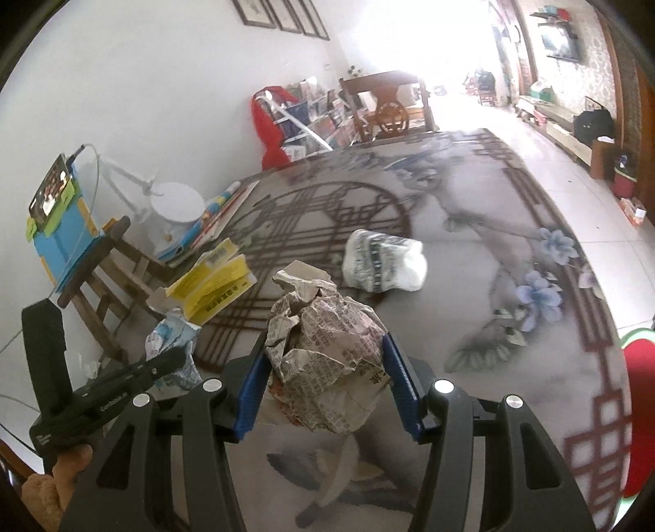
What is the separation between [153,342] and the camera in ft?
0.633

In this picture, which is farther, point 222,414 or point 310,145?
point 310,145

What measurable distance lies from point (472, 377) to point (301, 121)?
4.223 feet

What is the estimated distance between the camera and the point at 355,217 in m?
0.385

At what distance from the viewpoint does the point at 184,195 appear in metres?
0.570

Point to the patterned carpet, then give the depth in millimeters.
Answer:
(491, 287), 215 millimeters

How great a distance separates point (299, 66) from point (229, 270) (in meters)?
1.912

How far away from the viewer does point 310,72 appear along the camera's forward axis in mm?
1593

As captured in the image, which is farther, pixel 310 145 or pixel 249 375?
pixel 310 145

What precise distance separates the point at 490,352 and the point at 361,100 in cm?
216.3

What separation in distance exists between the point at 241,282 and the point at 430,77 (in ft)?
17.502

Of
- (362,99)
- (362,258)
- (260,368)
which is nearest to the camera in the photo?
(260,368)

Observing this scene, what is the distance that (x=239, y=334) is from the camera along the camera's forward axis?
0.298 metres

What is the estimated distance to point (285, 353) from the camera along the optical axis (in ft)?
0.327

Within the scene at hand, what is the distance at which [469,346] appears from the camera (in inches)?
7.34

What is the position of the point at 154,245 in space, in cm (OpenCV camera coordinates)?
(-46.4, -8.3, 55.6)

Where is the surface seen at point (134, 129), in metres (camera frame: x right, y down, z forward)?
(-0.583, -0.442, 0.489)

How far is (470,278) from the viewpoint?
0.232 m

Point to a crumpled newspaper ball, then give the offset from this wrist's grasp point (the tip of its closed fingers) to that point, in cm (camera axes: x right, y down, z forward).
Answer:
(327, 360), offset (-0.1, -0.4, -3.5)
